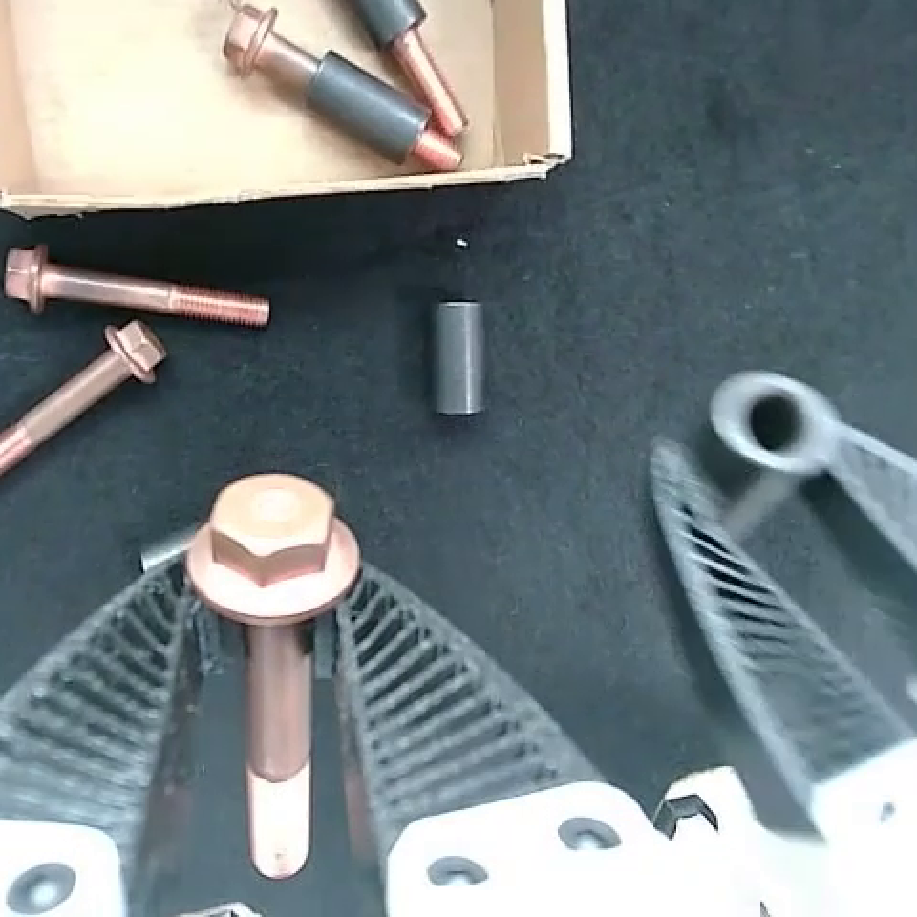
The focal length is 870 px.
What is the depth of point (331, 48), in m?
0.241
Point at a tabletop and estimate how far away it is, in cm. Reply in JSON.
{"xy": [744, 172], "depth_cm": 26.8}
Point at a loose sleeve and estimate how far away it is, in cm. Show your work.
Pixel: (459, 358)
Edges: (456, 300), (456, 415)
Size in pixels = 415 − 300 = 115 px
True size ≈ 3.4 cm
Distance = focal length × true size / size in pixels = 870 × 3.4 / 115 = 25.7 cm
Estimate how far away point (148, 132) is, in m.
0.238
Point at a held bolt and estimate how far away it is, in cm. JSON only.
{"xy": [266, 725], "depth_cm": 12.9}
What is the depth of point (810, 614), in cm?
29.2
